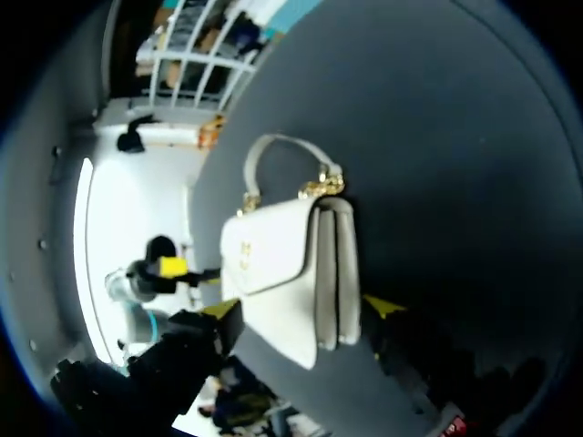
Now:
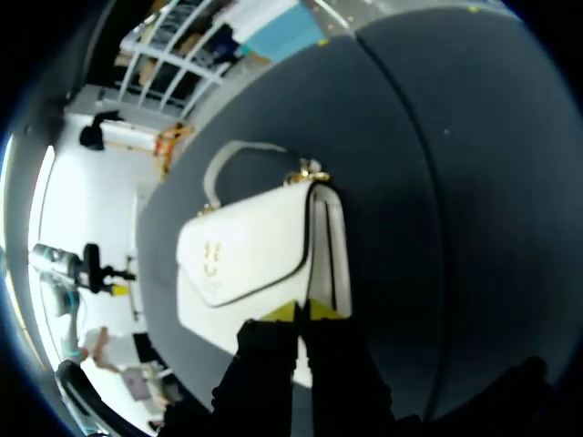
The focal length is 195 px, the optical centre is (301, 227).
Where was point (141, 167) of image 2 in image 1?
[187, 161]
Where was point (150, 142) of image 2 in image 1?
[192, 136]
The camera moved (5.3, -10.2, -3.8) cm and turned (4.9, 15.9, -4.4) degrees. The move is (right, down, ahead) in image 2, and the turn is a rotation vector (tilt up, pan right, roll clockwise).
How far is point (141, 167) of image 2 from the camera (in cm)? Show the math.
Match in image 1: (187, 161)
Lens distortion: too large to triangulate
Depth by eye ≈ 217.0 cm
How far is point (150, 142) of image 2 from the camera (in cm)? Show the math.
Match in image 1: (192, 136)
Lens distortion: too large to triangulate
Depth by eye ≈ 230.3 cm
